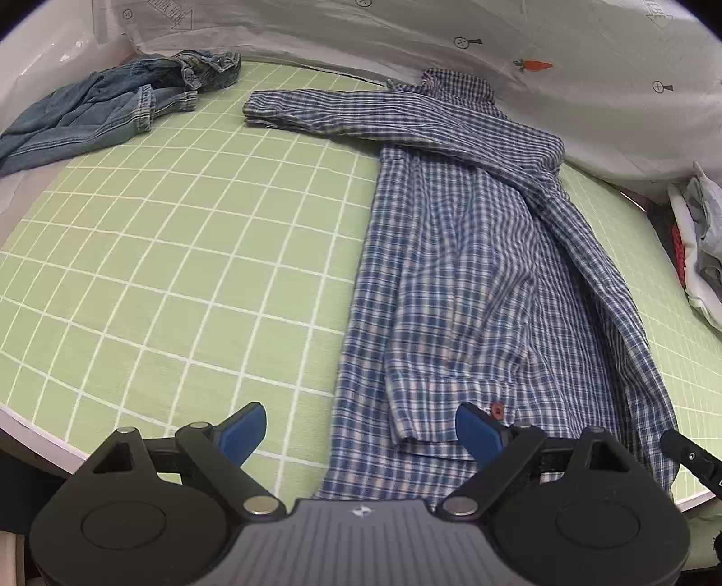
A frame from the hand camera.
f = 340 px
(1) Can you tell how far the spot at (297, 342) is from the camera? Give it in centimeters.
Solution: 23.2 centimetres
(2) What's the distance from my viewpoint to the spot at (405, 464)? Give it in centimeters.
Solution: 19.5 centimetres
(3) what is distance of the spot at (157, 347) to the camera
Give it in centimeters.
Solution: 20.6 centimetres
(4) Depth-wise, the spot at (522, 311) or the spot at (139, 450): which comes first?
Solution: the spot at (139, 450)
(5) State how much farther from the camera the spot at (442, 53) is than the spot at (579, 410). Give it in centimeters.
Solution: 18.3 centimetres
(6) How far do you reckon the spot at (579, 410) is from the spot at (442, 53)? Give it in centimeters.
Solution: 61.2 centimetres
